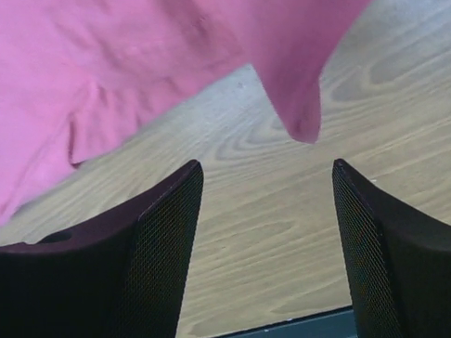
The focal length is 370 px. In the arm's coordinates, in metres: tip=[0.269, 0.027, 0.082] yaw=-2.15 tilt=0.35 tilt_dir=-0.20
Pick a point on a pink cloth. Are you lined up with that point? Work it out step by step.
Pink cloth: pixel (122, 1)
Where the gripper would land: (285, 90)
Offset right in the image ~ -0.086 m
Offset up in the image ~ 0.050 m
Image right, in the arm's axes = (cos(yaw), sin(yaw)) = (cos(-2.15), sin(-2.15)) = (-0.547, -0.837)
Image up, in the arm's axes = (-sin(yaw), cos(yaw)) = (0.837, -0.547)
Move = offset right * image right + offset up * image up = -0.086 * (-0.547, -0.837) + 0.050 * (0.837, -0.547) = (0.089, 0.045) m
New position = tip + move = (0.269, 0.027) + (0.089, 0.045) = (0.358, 0.072) m
Distance to move = sqrt(0.089**2 + 0.045**2) = 0.100 m
Lined up (within 0.02 m)? 0.100 >= 0.02, so no
